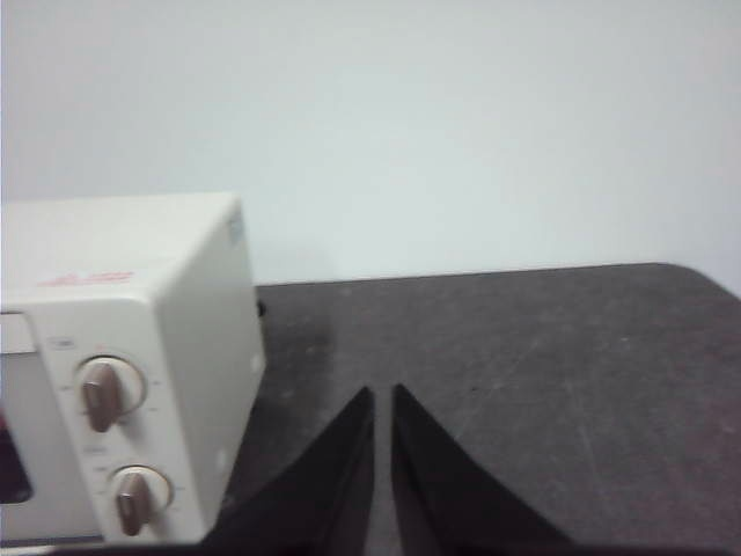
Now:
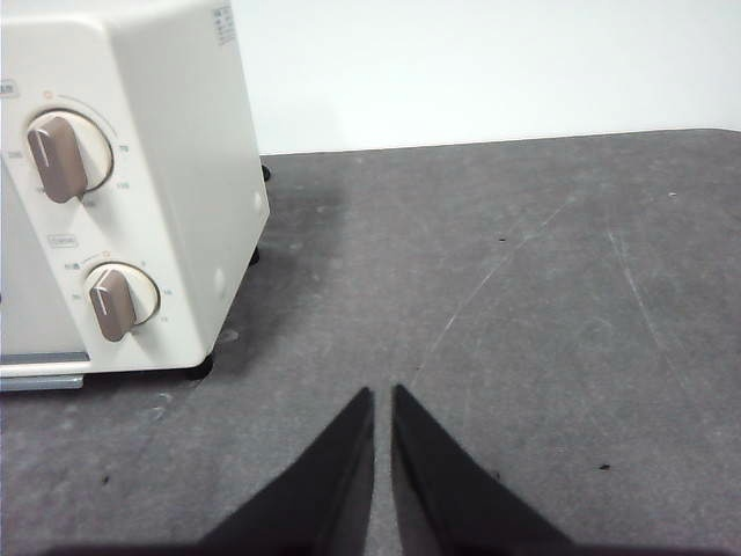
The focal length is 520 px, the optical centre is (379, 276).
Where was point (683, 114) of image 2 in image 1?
[636, 251]
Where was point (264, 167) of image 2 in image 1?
[261, 303]
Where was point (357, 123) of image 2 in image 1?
[344, 257]
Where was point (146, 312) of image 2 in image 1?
[160, 505]
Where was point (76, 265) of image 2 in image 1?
[104, 468]
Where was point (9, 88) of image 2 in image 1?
[68, 343]
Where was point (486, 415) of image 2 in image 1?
out of view
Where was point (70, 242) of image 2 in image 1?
[100, 451]
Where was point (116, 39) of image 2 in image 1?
[159, 307]
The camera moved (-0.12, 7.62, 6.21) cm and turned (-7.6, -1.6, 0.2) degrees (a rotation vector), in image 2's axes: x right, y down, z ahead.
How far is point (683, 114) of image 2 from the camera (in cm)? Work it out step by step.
Match in image 1: (636, 251)
Lens distortion: small
Without the rotation = (636, 251) rotated by (7.6, 1.6, -0.2) degrees = (658, 179)
Parallax in y = 179 - 114 = 65 px
Pixels from centre = 179 - 276 = -97 px
Depth = (focal length * move down - pixels from centre * move ahead) / parallax = (520 * 7.62 - (-97) * 6.21) / 65 = (3962.4 - (-602.37)) / 65 = 4564.77 / 65 = 70.2 cm
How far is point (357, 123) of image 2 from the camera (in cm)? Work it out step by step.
Match in image 1: (344, 257)
Lens distortion: small
Without the rotation = (344, 257) rotated by (7.6, 1.6, -0.2) degrees = (358, 187)
Parallax in y = 187 - 123 = 64 px
Pixels from centre = 187 - 276 = -89 px
Depth = (focal length * move down - pixels from centre * move ahead) / parallax = (520 * 7.62 - (-89) * 6.21) / 64 = (3962.4 - (-552.69)) / 64 = 4515.09 / 64 = 70.5 cm
